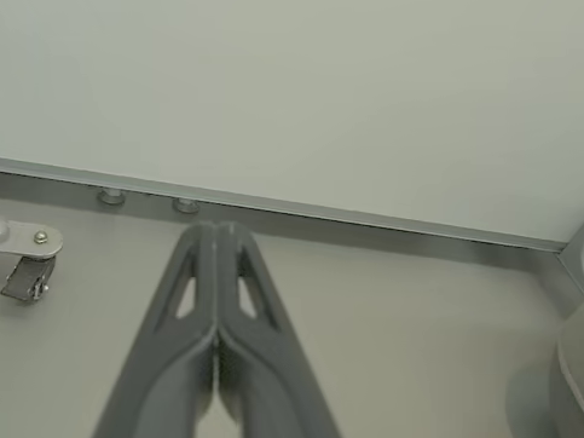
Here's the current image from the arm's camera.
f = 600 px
What depth would a depth sensor at the camera report for pixel <55, 243>? In cm, please. Roughly is fine.
Answer:
60 cm
Pixel <289, 165> — depth? In cm, please. Roughly is fine.
Answer:
73 cm
In this picture, how far from the camera is pixel <134, 288>? In cm, please. Roughly is fine.
Answer:
68 cm
How far is pixel <350, 317> from where the picture was taken? In cm, please. Roughly is fine.
Answer:
76 cm
i need the depth for pixel <190, 125>
In cm, please. Roughly is fine.
Answer:
67 cm
Need depth of pixel <370, 266> from the camera. In cm, please. Roughly is fine.
Answer:
85 cm
